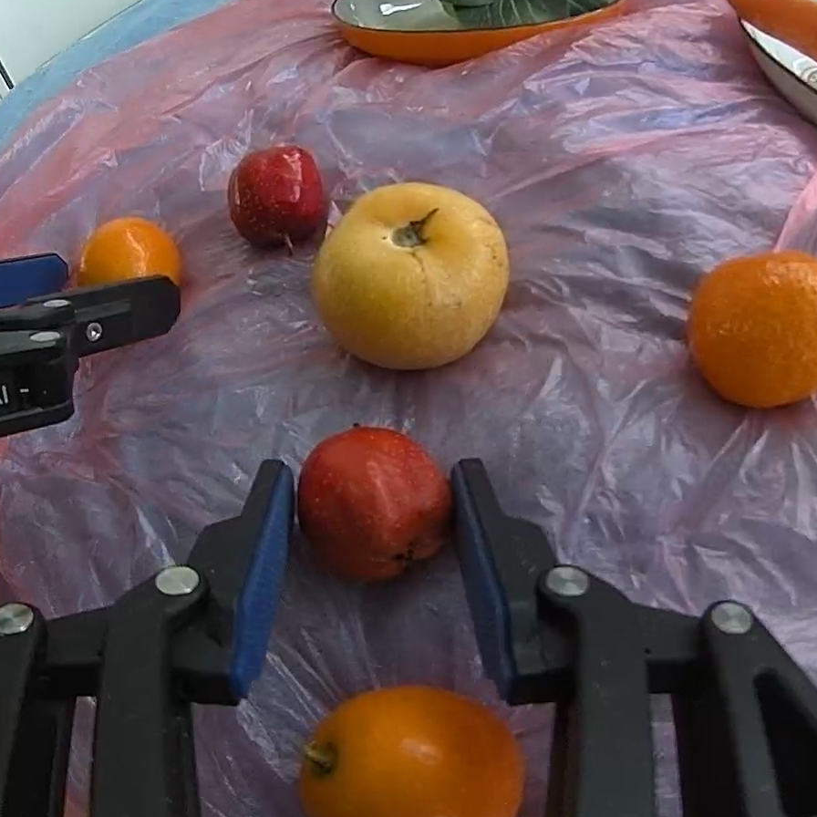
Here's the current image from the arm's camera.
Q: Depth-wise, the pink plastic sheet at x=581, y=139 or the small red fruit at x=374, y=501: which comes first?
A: The small red fruit.
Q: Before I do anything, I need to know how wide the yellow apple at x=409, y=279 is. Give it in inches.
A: Approx. 1.9 inches.
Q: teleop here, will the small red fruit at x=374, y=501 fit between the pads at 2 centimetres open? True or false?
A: False.
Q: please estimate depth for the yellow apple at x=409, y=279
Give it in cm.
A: Approx. 13.6 centimetres.
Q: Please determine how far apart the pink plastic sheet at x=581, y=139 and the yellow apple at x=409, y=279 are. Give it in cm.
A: Approx. 9.6 centimetres.
